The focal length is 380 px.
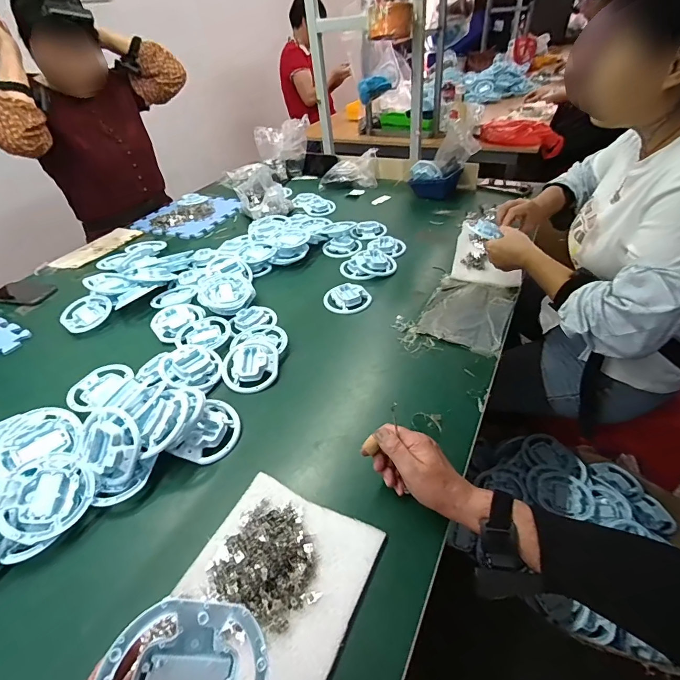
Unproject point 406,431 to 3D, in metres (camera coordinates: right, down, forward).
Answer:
(0.082, 0.113, 0.465)

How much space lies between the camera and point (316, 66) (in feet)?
4.240

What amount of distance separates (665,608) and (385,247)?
0.827 meters

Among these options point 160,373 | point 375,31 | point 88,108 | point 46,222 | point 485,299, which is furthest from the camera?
point 46,222

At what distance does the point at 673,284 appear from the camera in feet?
1.701

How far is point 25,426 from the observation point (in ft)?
1.805

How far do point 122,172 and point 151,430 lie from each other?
1.132 meters

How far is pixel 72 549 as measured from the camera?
0.470 meters

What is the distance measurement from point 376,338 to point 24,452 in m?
0.581

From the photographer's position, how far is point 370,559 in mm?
429

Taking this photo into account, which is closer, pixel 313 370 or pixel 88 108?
pixel 313 370

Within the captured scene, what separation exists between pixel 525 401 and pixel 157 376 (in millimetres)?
816

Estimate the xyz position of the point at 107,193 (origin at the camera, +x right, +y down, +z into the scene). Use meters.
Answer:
(-0.815, -0.514, 1.321)

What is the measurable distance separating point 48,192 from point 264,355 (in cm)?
120.9

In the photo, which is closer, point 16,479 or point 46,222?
point 16,479

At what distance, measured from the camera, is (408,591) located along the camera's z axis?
40.3 centimetres

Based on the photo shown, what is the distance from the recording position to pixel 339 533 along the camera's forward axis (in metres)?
0.454

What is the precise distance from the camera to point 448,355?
686 millimetres

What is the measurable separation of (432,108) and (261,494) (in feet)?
6.127

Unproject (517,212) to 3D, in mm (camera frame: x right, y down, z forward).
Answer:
(368, -265, 782)

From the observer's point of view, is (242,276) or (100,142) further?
(100,142)

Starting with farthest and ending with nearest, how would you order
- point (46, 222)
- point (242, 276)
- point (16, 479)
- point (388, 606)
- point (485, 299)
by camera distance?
point (46, 222)
point (242, 276)
point (485, 299)
point (16, 479)
point (388, 606)

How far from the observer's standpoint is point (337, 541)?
44.6cm
